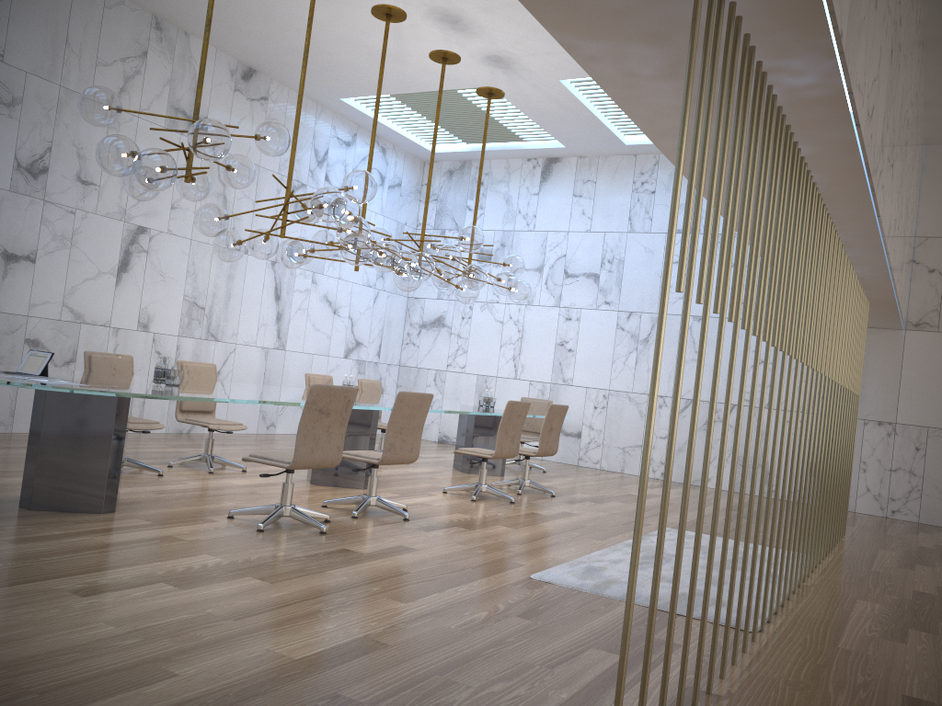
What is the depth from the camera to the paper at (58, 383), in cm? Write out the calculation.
Edges: (30, 379), (88, 387)
Real span across the line of sight ≈ 34.0 cm
Apparent span = √((88 - 30)² + (387 - 379)²) = 59 px
Focal length ≈ 820 px
Depth = focal length × real span / apparent span = 820 × 34.0 / 59 = 472.5 cm
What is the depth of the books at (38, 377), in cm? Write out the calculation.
Edges: (10, 376), (60, 379)
Real span across the line of sight ≈ 29.3 cm
Apparent span = √((60 - 10)² + (379 - 376)²) = 50 px
Depth = focal length × real span / apparent span = 820 × 29.3 / 50 = 480.5 cm
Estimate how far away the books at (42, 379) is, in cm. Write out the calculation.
Edges: (5, 376), (72, 382)
Real span across the line of sight ≈ 39.1 cm
Apparent span = √((72 - 5)² + (382 - 376)²) = 67 px
Depth = focal length × real span / apparent span = 820 × 39.1 / 67 = 478.5 cm
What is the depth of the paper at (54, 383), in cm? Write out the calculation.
Edges: (30, 379), (87, 387)
Real span across the line of sight ≈ 32.9 cm
Apparent span = √((87 - 30)² + (387 - 379)²) = 58 px
Depth = focal length × real span / apparent span = 820 × 32.9 / 58 = 465.1 cm
